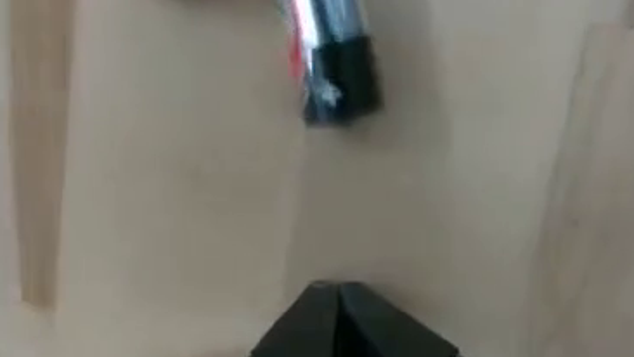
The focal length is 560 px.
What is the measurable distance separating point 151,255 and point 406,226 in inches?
1.89

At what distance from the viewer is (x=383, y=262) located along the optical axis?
106mm

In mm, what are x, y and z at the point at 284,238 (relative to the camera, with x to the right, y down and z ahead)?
(-6, 11, 104)

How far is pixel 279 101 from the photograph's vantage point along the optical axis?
10.0 cm

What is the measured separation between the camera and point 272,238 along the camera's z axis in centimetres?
10.4

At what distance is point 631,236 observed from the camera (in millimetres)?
107

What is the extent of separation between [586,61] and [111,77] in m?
0.083

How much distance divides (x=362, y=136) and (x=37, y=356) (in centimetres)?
7.7

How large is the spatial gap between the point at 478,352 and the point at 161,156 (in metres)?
0.071

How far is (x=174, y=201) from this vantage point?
0.102 metres

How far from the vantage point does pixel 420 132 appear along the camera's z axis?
10.2 cm

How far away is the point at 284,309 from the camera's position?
10.7cm

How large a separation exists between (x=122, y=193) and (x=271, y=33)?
1.54 inches

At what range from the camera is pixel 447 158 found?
10.3cm

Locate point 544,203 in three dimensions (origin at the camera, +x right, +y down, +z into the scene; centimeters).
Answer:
(4.2, 0.5, 10.5)

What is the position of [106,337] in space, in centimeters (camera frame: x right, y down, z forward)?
(-4.1, 3.1, 10.6)

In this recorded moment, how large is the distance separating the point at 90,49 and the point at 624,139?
9.6cm

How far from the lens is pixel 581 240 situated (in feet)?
0.349
